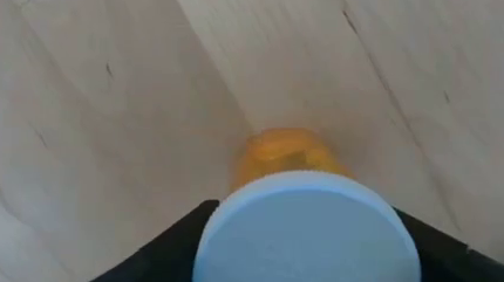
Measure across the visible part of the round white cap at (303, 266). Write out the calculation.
Actual span: about 4.1 cm
Endpoints: (195, 266), (419, 266)
Span in the image = 419 - 195 = 224 px
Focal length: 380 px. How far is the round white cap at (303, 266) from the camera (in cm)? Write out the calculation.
Distance from the camera = focal length * actual span / span in the image = 380 * 4.1 / 224 = 7.0 cm
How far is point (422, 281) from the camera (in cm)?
7.6
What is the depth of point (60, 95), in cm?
13.0
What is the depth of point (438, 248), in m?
0.074
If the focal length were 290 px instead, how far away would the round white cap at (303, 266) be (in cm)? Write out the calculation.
Distance from the camera = focal length * actual span / span in the image = 290 * 4.1 / 224 = 5.3 cm
